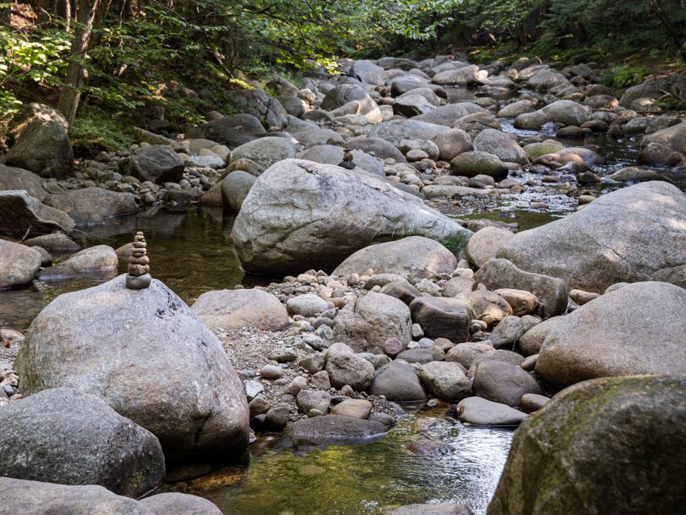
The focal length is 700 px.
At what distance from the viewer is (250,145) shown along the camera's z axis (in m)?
13.5

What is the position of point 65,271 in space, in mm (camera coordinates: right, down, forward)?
(-3282, 169, 8260)

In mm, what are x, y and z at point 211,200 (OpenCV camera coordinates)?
(-2310, -996, 12332)

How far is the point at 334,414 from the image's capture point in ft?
16.1

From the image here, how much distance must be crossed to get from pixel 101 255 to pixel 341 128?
12037 mm

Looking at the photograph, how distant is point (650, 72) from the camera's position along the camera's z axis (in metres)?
23.9

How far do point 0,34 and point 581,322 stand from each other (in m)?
9.12

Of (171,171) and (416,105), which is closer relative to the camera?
(171,171)

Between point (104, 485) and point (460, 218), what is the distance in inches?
334

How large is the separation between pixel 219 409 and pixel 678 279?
16.3 feet

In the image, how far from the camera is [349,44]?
20516 millimetres

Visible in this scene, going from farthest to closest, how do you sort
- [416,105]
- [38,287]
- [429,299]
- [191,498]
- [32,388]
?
1. [416,105]
2. [38,287]
3. [429,299]
4. [32,388]
5. [191,498]

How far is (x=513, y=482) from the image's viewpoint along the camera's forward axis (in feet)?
8.54

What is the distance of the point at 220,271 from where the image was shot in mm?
8654

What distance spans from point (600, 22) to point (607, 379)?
2995 cm

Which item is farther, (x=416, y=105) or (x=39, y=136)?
(x=416, y=105)

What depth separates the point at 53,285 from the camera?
7917mm

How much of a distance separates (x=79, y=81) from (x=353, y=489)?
11.4 m

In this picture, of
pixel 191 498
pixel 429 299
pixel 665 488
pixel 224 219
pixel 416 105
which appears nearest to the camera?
pixel 665 488

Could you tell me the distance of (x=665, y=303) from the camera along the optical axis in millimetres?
5281

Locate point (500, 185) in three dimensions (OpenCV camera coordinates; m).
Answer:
(3.06, -1.40, 13.59)

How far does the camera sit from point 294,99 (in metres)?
20.9

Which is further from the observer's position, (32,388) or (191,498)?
(32,388)
